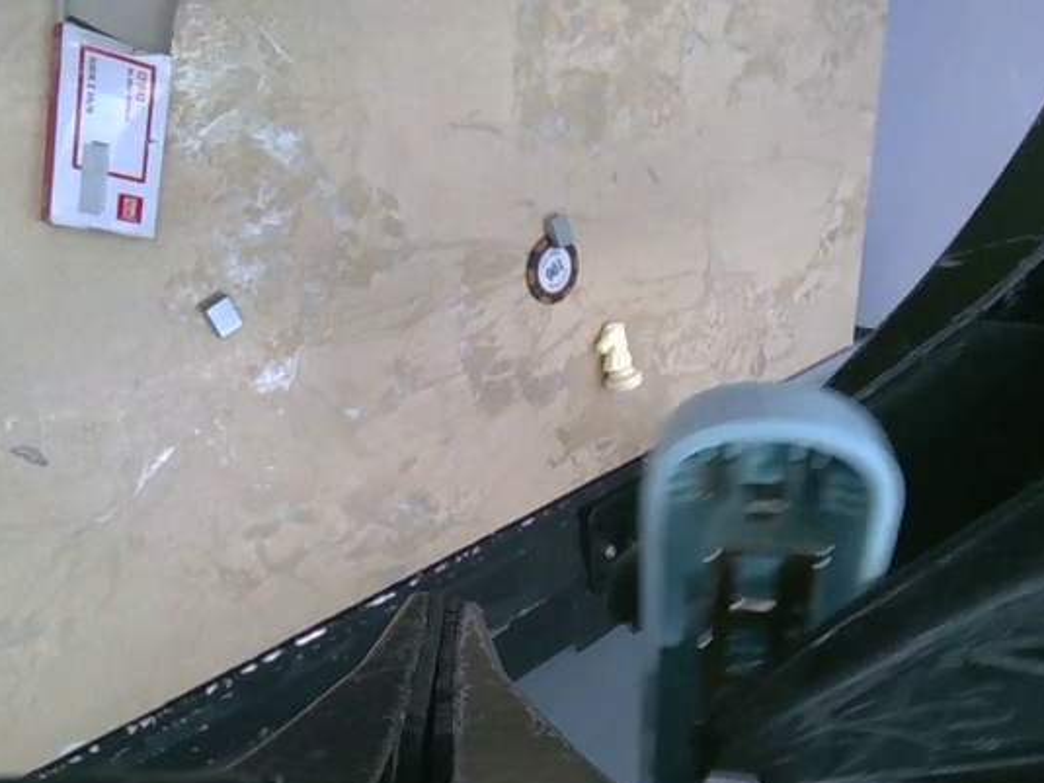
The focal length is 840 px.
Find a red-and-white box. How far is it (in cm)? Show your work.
Pixel: (112, 79)
Opposite edges: (50, 124), (165, 132)
Size in the image = sqrt((165 - 50)**2 + (132 - 124)**2) = 115 px
Real size ~ 4.0 cm
Depth = focal length * real size / size in the image = 840 * 4.0 / 115 = 29.2 cm
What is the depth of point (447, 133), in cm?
41.6
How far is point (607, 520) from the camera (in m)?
0.580
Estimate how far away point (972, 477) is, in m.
0.130
